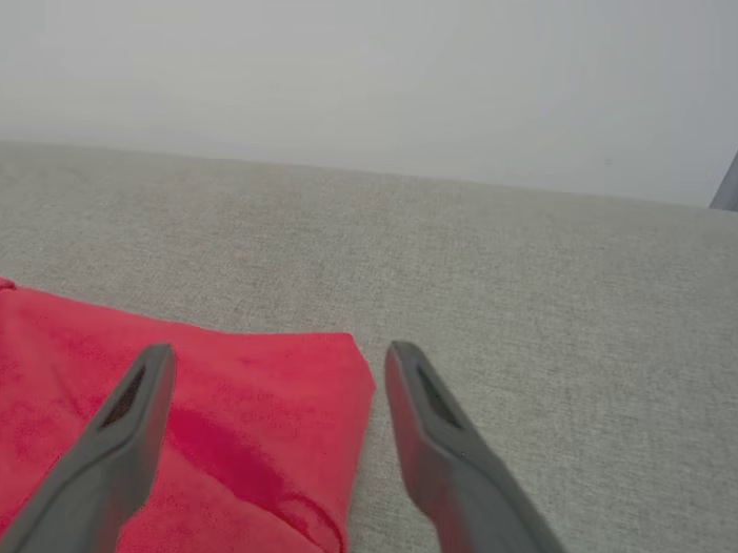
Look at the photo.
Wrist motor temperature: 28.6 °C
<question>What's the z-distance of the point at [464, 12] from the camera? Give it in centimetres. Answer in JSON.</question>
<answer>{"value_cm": 47}</answer>
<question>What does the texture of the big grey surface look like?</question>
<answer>It has a fine, speckled texture like woven fabric or carpet.</answer>
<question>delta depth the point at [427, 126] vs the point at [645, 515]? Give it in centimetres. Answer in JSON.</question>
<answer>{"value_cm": 34}</answer>
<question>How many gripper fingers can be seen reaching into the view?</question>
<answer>Two gripper fingers can be seen.</answer>
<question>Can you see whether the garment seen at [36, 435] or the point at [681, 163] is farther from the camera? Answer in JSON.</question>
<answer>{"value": "point at [681, 163]"}</answer>
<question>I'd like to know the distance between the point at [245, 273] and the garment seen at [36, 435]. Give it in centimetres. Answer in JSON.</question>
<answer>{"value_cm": 16}</answer>
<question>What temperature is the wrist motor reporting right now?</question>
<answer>The wrist motor is reporting 28.6 °C.</answer>
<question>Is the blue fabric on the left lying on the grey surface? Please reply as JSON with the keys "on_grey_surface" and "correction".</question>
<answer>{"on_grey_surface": true, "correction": "The fabric on the left is red, not blue."}</answer>
